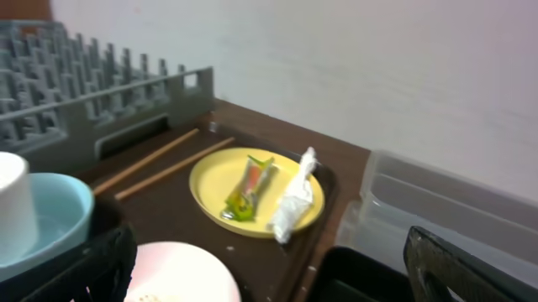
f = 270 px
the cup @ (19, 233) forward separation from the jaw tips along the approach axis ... 10.3 cm
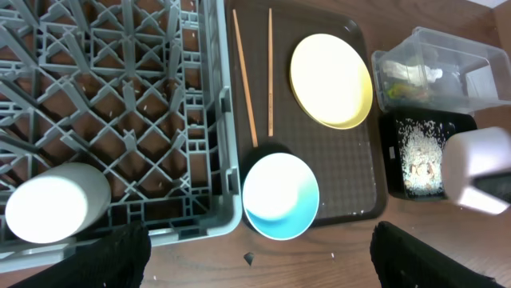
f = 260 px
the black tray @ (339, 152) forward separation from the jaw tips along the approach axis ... 35.0 cm
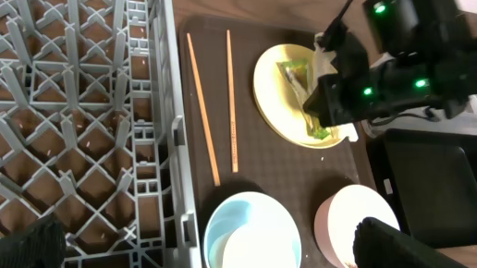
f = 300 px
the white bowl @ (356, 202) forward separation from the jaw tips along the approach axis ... 24.9 cm
